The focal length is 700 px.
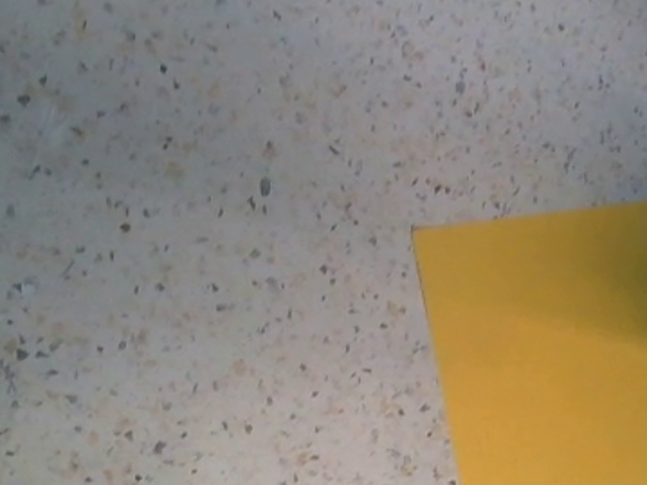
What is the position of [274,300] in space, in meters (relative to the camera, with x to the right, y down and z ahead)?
(-0.014, 0.017, 0.204)

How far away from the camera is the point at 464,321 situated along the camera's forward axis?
23.2 centimetres

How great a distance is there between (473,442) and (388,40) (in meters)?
0.14

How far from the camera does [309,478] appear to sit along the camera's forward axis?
198 mm

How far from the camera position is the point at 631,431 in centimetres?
26.0

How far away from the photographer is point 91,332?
0.18 m

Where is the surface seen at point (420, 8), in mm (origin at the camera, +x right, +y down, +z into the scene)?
(34, -81, 247)

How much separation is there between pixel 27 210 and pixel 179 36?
64mm

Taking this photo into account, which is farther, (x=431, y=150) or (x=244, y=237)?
(x=431, y=150)

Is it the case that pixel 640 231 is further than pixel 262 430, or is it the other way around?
pixel 640 231

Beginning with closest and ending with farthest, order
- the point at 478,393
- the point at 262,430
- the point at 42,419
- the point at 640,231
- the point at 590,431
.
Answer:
the point at 42,419 < the point at 262,430 < the point at 478,393 < the point at 590,431 < the point at 640,231

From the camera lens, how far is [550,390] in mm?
244

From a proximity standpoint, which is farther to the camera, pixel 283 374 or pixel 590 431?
pixel 590 431

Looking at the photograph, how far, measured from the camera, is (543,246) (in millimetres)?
254

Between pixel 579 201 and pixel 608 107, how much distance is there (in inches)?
1.83

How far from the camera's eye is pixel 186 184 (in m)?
0.20

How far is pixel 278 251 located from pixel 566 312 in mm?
117

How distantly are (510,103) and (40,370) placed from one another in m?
0.18

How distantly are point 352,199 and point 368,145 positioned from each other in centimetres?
1.9

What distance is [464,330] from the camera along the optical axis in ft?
0.76

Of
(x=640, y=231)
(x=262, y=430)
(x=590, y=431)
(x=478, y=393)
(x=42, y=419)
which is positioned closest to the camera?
(x=42, y=419)

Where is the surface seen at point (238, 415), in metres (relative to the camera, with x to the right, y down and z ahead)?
(-0.023, 0.048, 0.193)

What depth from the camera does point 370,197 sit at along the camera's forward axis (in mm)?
224
